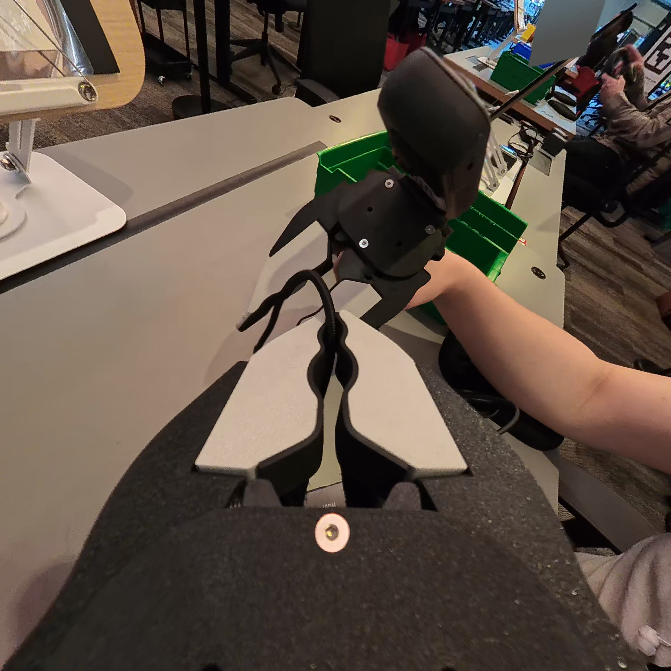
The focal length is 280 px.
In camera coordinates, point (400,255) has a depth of 7.1 inches.
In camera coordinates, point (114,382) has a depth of 9.7 inches.
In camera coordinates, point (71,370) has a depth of 9.4 inches.
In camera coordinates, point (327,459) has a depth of 10.6 inches.
